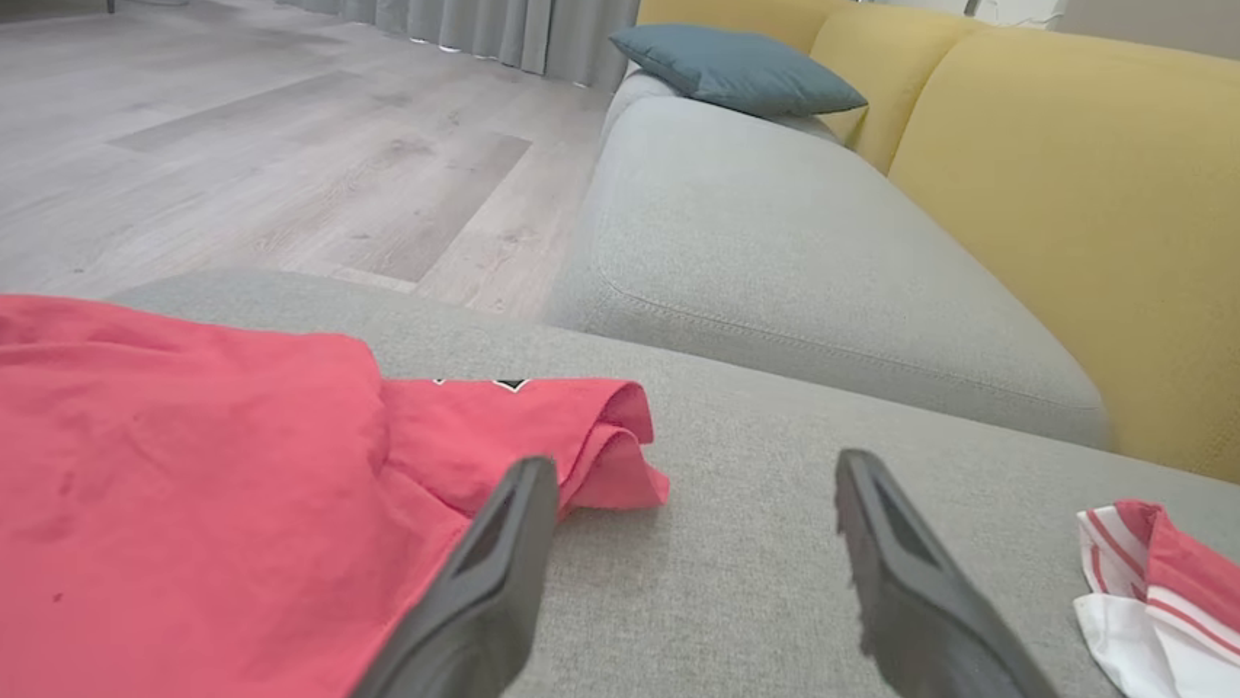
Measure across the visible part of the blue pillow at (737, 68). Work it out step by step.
Physical size ≈ 64.6 cm
Endpoints: (613, 36), (866, 103)
Size in the image = √((866 − 613)² + (103 − 36)²) = 262 px
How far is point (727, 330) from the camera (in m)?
0.617
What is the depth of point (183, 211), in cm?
123.6
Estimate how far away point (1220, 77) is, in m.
0.771
